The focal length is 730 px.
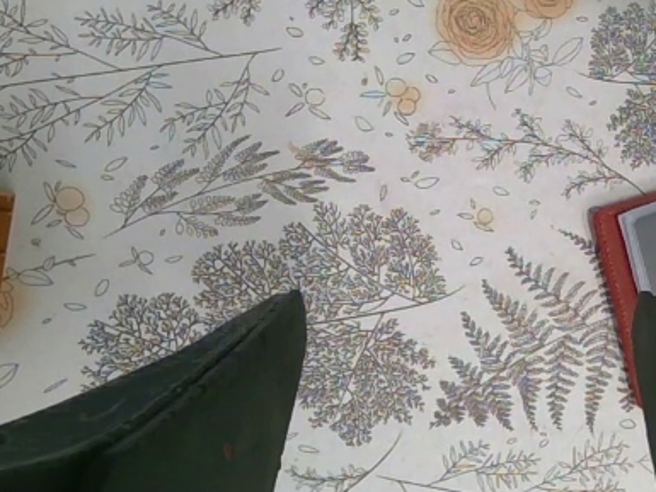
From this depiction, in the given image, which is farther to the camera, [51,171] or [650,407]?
[51,171]

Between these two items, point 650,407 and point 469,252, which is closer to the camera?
point 650,407

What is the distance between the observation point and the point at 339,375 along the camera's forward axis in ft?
1.089

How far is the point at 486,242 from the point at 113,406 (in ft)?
0.868

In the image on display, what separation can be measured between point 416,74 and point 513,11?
5.9 cm

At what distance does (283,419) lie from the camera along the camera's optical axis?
0.137 meters

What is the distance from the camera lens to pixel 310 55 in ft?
1.072

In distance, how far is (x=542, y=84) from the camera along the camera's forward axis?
1.115 feet

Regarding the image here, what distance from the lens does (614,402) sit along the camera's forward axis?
34.8cm

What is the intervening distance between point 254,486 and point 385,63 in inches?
9.61

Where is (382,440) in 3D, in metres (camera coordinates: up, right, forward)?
(-0.087, 0.026, 0.335)

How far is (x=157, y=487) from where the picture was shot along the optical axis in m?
0.087

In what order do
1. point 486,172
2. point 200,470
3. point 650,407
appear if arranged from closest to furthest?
1. point 200,470
2. point 650,407
3. point 486,172

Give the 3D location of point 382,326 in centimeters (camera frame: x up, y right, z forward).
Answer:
(-3.6, 2.6, 33.4)

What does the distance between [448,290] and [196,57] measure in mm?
149

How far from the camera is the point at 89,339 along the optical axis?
1.050 feet

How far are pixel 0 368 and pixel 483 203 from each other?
8.20 inches

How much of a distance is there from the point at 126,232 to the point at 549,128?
0.194 meters

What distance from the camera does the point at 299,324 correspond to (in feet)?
0.501

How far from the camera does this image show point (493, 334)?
34.0 centimetres

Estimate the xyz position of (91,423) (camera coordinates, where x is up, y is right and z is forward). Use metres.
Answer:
(-0.019, -0.025, 0.088)

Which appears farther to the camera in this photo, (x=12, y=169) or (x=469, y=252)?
(x=469, y=252)

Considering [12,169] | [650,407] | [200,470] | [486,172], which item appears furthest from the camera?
[486,172]
